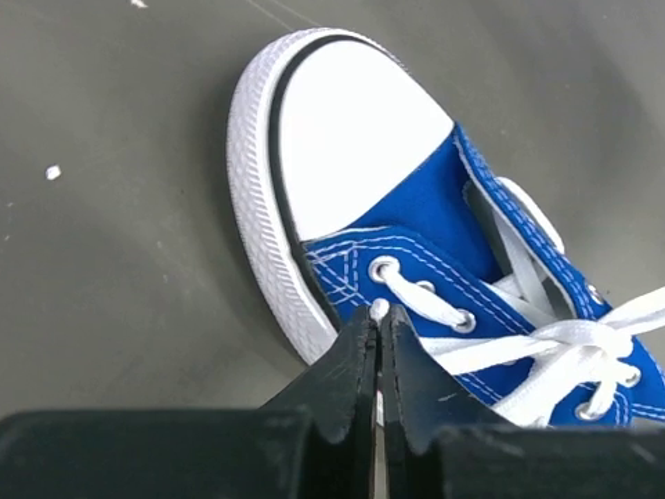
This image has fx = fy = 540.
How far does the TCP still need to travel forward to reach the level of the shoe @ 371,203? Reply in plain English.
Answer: Counting only the direction the gripper points, the shoe @ 371,203 is ahead of the jaw tips by 1.3 in.
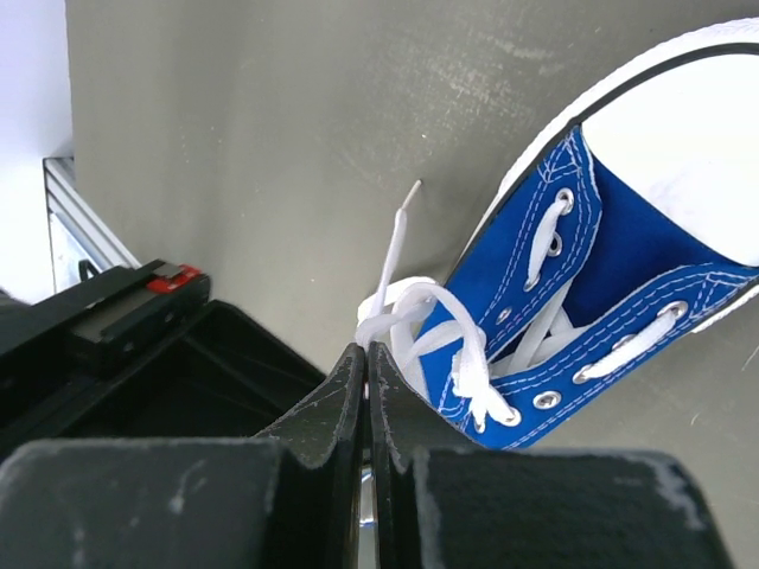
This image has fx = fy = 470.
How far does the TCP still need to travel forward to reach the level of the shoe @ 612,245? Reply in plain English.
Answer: Counting only the direction the gripper points, the shoe @ 612,245 is ahead of the jaw tips by 1.2 in.
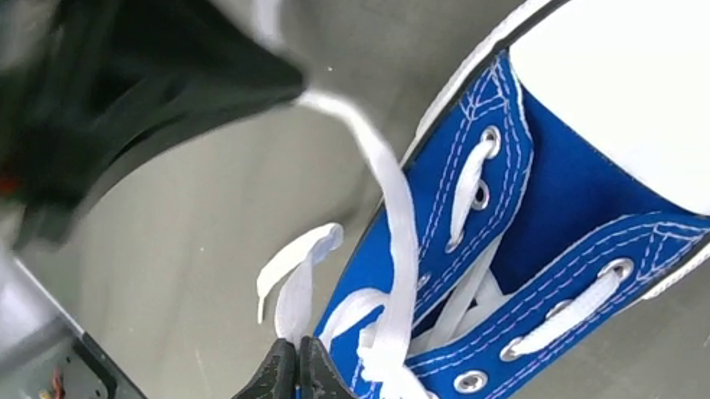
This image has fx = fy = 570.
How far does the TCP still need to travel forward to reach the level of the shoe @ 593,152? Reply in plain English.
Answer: Counting only the direction the gripper points, the shoe @ 593,152 is ahead of the jaw tips by 1.5 in.
